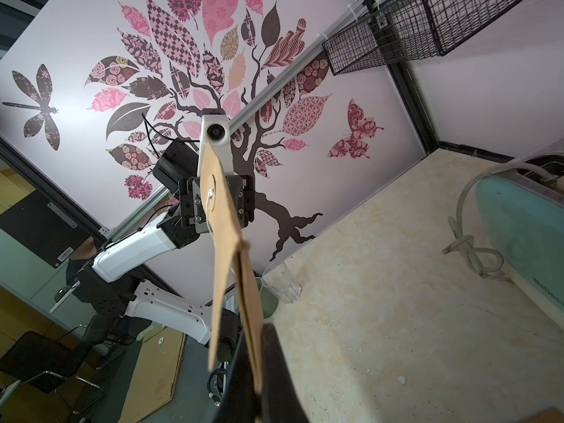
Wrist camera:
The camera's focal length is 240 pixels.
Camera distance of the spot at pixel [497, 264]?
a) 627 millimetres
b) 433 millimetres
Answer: b
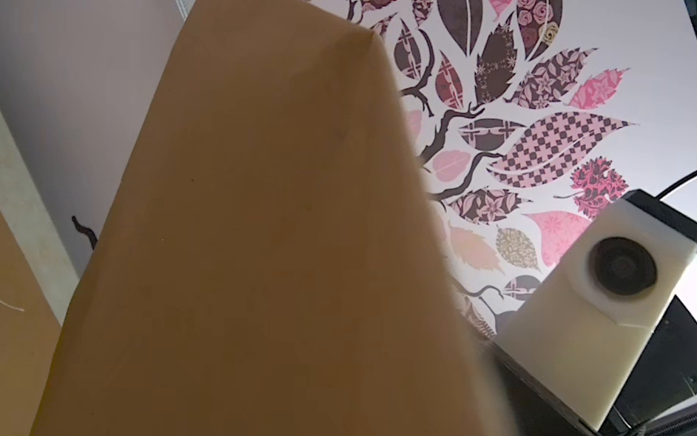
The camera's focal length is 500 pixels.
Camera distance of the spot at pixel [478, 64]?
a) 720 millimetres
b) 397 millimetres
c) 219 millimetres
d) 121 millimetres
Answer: a
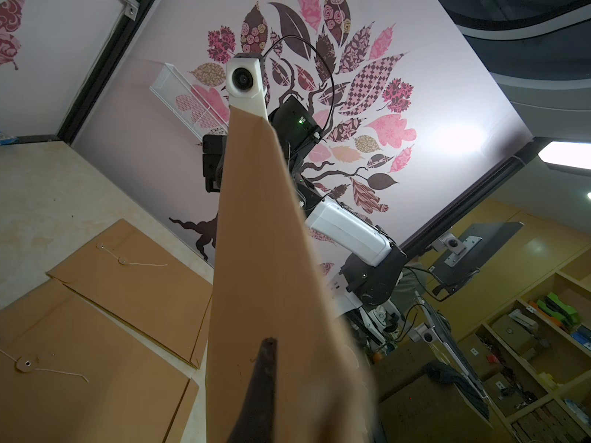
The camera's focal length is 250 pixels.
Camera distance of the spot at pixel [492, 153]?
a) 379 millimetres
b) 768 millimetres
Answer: b
